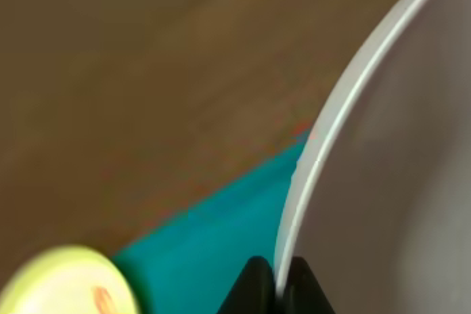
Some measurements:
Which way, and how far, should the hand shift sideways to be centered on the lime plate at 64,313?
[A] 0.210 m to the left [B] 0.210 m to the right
A
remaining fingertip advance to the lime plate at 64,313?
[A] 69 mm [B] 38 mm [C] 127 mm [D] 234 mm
D
